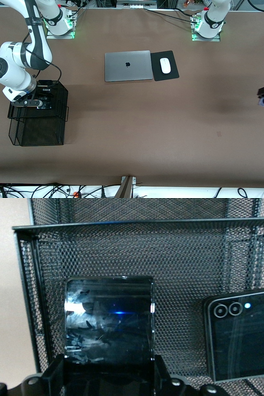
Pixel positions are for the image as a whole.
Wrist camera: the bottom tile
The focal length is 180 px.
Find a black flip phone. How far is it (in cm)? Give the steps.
Position in the image: (241, 334)
Endpoints: (235, 293), (242, 379)
Size in pixels = √((242 − 235)² + (379 − 293)²) = 86 px
Real size ≈ 8.2 cm
Depth = focal length × real size ÷ size in pixels = 180 × 8.2 ÷ 86 = 17.2 cm
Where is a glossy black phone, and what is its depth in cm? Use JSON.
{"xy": [109, 326], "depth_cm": 14.7}
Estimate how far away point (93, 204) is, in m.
0.27
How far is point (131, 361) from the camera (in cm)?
14.4
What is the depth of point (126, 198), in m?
0.27
